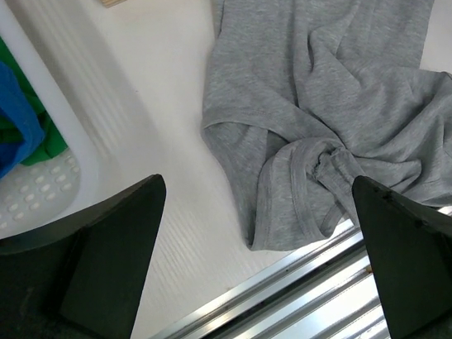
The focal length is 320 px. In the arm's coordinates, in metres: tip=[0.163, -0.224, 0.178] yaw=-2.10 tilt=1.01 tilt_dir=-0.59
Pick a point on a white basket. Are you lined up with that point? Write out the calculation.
White basket: pixel (41, 193)
Spot straight below the gripper: (245, 187)
Error right in the picture ≈ -0.186 m
Error up in the picture ≈ -0.008 m
Picture right, in the arm's axes = (cos(yaw), sin(yaw)) = (cos(-2.10), sin(-2.10)) = (-0.505, -0.863)
Picture up, in the arm's axes = (-sin(yaw), cos(yaw)) = (0.863, -0.505)
Move = error right × picture right + error up × picture up = -0.186 × (-0.505, -0.863) + (-0.008) × (0.863, -0.505) = (0.087, 0.165) m
Goal = tip + move = (0.163, -0.224) + (0.087, 0.165) = (0.250, -0.059) m
Length of the move = √(0.087² + 0.165²) = 0.187 m
Lined up (within 0.02 m)? 0.187 ≥ 0.02, so no
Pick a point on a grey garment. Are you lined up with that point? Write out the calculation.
Grey garment: pixel (320, 99)
Spot straight below the gripper: (245, 187)
Error right in the picture ≈ 0.069 m
Error up in the picture ≈ 0.084 m
Picture right, in the arm's axes = (cos(yaw), sin(yaw)) = (cos(-2.10), sin(-2.10)) = (-0.505, -0.863)
Picture up, in the arm's axes = (-sin(yaw), cos(yaw)) = (0.863, -0.505)
Move = error right × picture right + error up × picture up = 0.069 × (-0.505, -0.863) + 0.084 × (0.863, -0.505) = (0.038, -0.102) m
Goal = tip + move = (0.163, -0.224) + (0.038, -0.102) = (0.201, -0.326) m
Length of the move = √(0.038² + (-0.102)²) = 0.109 m
Lined up (within 0.02 m)? 0.109 ≥ 0.02, so no
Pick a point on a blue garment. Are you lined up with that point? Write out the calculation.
Blue garment: pixel (15, 108)
Spot straight below the gripper: (245, 187)
Error right in the picture ≈ -0.167 m
Error up in the picture ≈ 0.052 m
Picture right, in the arm's axes = (cos(yaw), sin(yaw)) = (cos(-2.10), sin(-2.10)) = (-0.505, -0.863)
Picture up, in the arm's axes = (-sin(yaw), cos(yaw)) = (0.863, -0.505)
Move = error right × picture right + error up × picture up = -0.167 × (-0.505, -0.863) + 0.052 × (0.863, -0.505) = (0.129, 0.118) m
Goal = tip + move = (0.163, -0.224) + (0.129, 0.118) = (0.292, -0.106) m
Length of the move = √(0.129² + 0.118²) = 0.175 m
Lined up (within 0.02 m)? 0.175 ≥ 0.02, so no
